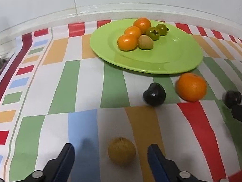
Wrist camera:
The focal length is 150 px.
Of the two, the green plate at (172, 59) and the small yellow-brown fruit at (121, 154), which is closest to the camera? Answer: The small yellow-brown fruit.
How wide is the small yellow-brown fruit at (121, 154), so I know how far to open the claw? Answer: 2.6 cm.
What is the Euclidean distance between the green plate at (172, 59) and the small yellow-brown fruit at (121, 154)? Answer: 18.9 cm.
